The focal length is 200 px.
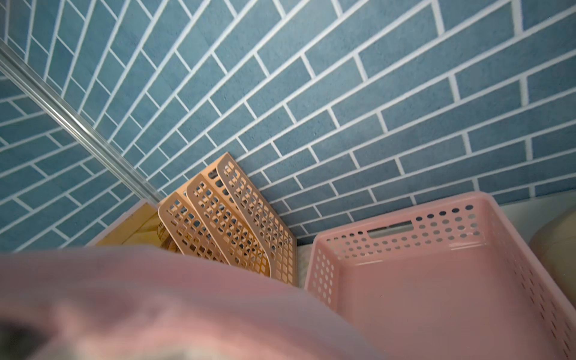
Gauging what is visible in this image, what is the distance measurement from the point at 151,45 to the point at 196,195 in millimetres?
270

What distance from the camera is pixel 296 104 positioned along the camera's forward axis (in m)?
0.360

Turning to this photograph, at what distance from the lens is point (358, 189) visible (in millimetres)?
421

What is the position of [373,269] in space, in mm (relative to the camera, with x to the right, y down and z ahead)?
(149, 138, 363)

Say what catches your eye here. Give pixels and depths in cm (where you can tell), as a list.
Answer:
- basket (390, 237): 34.8 cm
- blurred pink mass (155, 296)

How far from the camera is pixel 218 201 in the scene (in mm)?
483

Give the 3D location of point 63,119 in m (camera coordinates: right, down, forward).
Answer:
(-0.561, -0.154, 0.498)

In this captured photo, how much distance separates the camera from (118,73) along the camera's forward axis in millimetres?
419

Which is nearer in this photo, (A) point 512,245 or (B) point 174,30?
(A) point 512,245

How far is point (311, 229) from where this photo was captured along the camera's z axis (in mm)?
527

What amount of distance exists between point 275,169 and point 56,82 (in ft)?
1.857

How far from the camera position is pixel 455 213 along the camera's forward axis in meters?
0.294

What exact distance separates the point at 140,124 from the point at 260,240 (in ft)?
1.302

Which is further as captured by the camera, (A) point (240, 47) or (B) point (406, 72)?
(A) point (240, 47)

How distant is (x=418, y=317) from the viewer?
272 mm

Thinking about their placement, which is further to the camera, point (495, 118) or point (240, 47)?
point (240, 47)

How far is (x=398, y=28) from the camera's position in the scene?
0.258 m

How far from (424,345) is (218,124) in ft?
1.556
